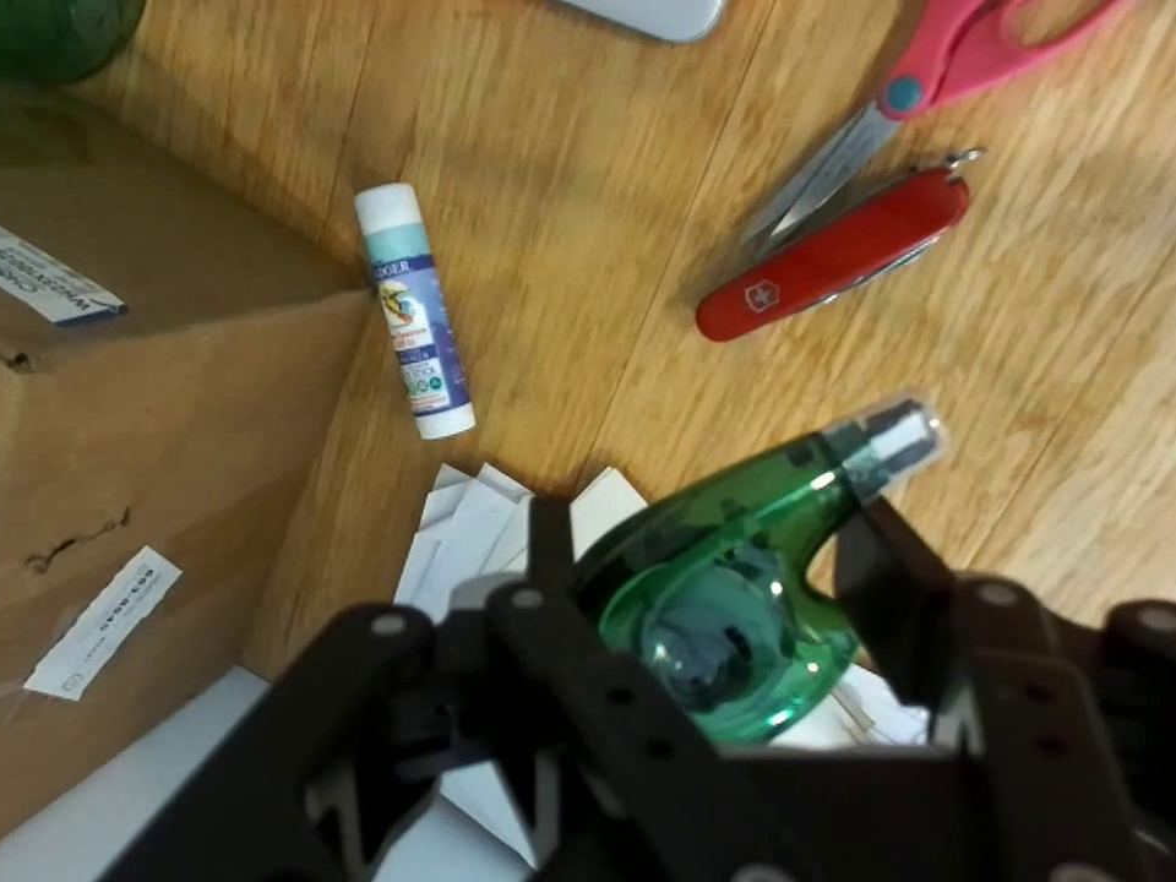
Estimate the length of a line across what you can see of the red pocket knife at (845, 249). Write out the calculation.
Actual span ~ 2.1 cm
Endpoints: (830, 222), (864, 281)
Span in pixels = sqrt((864 - 830)**2 + (281 - 222)**2) = 68 px
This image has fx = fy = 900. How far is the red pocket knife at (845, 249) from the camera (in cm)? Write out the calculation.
Distance from the camera = focal length * actual span / span in pixels = 900 * 2.1 / 68 = 27.8 cm
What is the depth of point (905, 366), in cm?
29.6
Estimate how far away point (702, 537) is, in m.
0.154
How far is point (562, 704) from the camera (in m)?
0.094
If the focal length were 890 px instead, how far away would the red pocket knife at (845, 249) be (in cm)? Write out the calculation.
Distance from the camera = focal length * actual span / span in pixels = 890 * 2.1 / 68 = 27.5 cm
